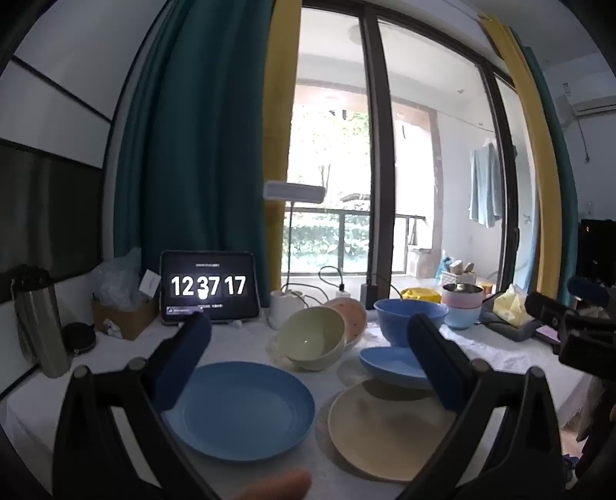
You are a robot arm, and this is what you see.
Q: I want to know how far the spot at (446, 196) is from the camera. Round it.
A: 2.20 m
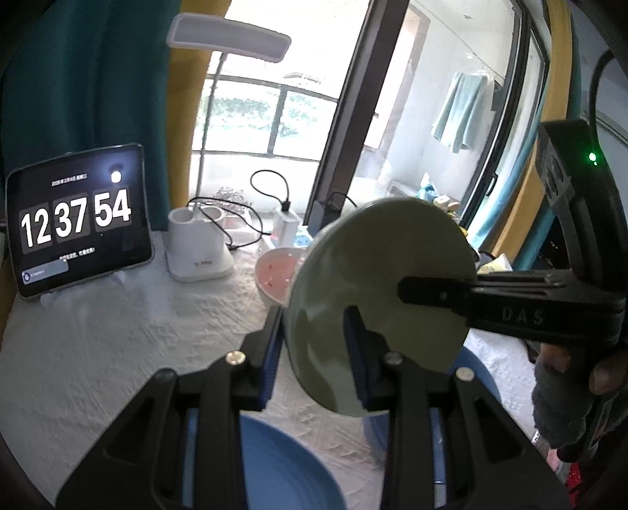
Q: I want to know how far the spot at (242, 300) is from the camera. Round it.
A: 0.31 m
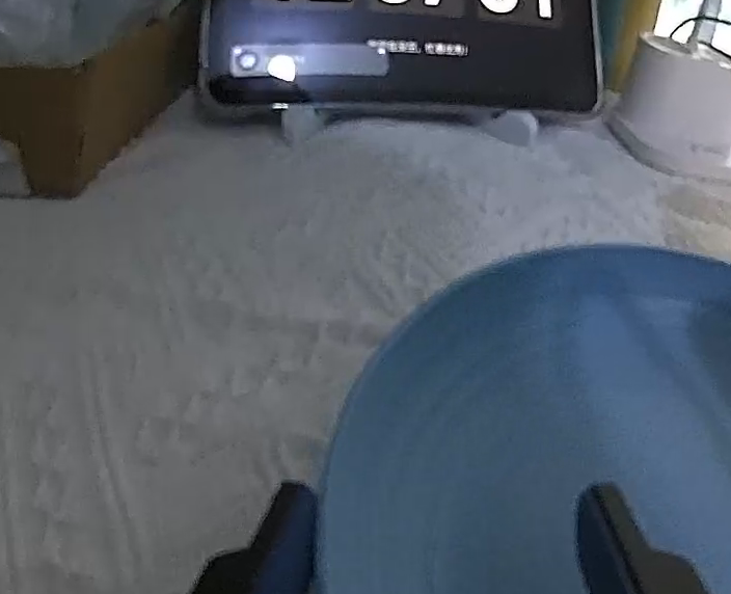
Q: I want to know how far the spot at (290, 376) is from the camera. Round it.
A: 0.19 m
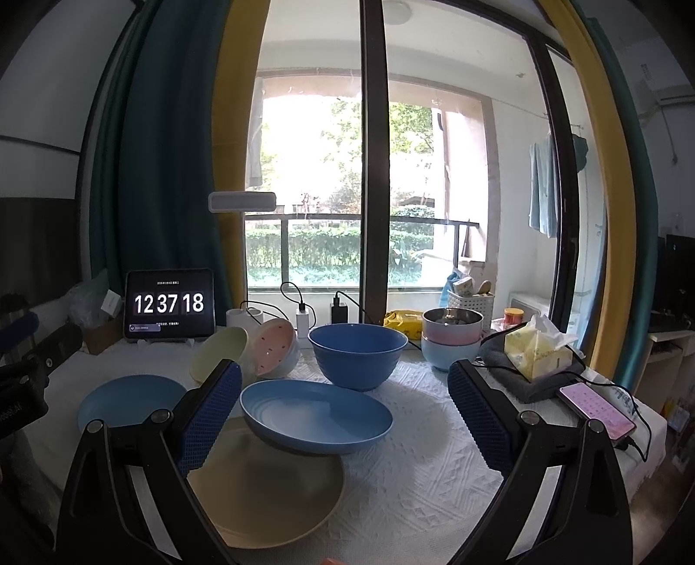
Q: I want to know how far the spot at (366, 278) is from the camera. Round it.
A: 0.74 m
